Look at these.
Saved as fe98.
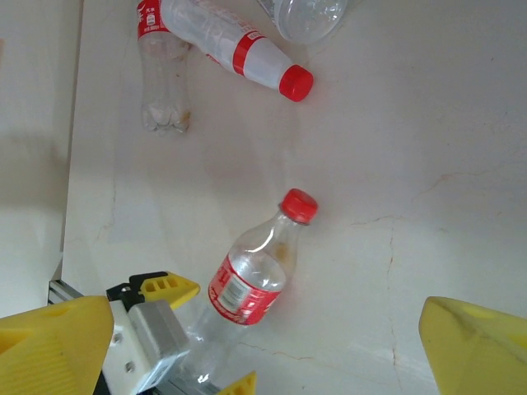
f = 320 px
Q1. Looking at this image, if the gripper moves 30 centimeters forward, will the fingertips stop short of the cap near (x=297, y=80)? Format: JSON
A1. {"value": false}

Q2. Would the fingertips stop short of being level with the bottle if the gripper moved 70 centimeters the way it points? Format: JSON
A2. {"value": false}

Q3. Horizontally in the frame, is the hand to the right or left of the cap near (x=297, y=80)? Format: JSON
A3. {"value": "left"}

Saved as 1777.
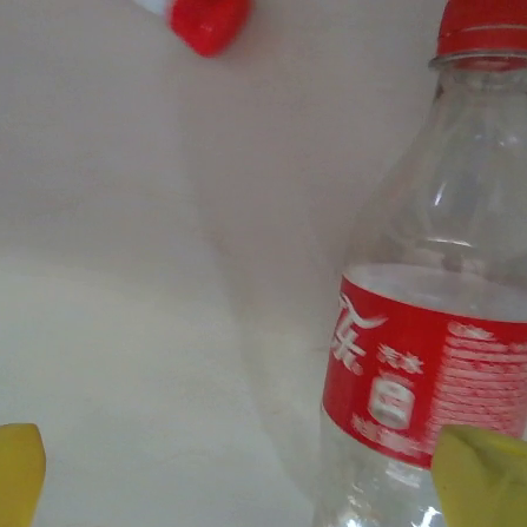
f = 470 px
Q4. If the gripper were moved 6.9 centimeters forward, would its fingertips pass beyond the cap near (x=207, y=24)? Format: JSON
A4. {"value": false}

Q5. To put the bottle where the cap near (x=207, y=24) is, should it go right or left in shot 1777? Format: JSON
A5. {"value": "left"}

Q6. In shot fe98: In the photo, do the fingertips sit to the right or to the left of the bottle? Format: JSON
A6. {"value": "right"}

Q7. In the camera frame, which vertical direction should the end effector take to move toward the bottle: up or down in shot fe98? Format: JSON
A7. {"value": "up"}

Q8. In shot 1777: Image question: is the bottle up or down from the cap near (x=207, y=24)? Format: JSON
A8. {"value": "down"}

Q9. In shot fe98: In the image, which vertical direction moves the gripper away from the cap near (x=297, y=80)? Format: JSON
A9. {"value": "down"}

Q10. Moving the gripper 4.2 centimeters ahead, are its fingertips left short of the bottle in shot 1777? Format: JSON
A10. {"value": false}

